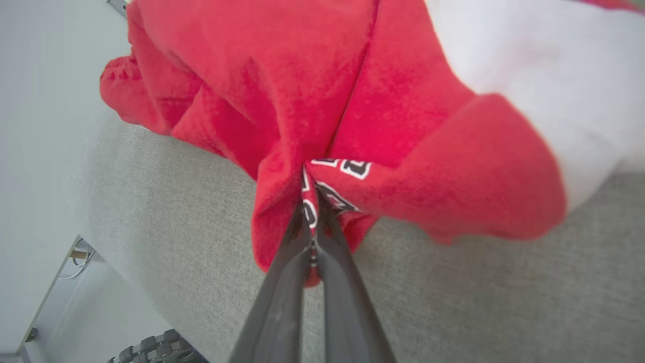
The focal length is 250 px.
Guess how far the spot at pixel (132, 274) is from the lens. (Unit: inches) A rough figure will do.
7 inches from the camera.
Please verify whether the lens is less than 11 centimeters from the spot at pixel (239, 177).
No.
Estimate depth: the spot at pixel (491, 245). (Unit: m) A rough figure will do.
About 0.07 meters from the camera.
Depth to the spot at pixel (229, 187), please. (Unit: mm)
Roughly 140 millimeters from the viewpoint.
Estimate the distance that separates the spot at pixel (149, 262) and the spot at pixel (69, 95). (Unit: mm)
That's roughly 884 millimeters.
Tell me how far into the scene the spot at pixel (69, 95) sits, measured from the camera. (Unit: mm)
Around 703 millimeters.
